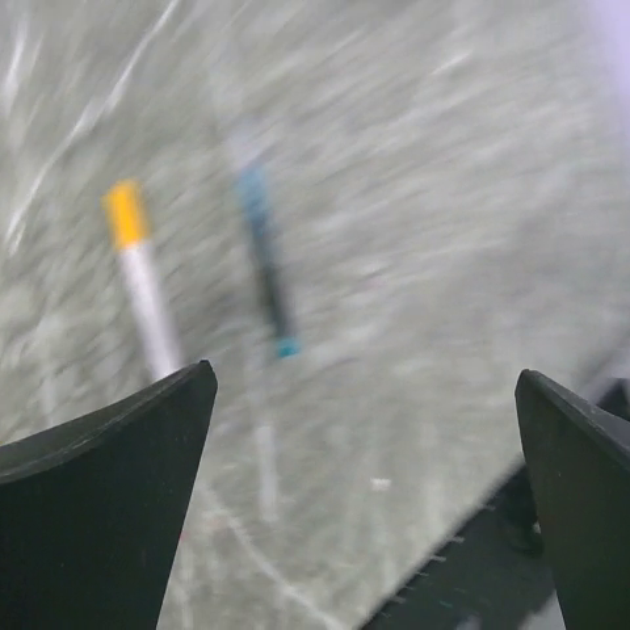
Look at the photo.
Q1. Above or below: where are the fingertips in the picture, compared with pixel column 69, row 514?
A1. above

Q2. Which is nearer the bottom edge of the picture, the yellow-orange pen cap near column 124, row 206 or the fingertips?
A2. the fingertips

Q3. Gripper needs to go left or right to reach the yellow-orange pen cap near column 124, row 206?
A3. left

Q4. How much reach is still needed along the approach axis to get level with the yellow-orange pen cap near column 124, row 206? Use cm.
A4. 13.5

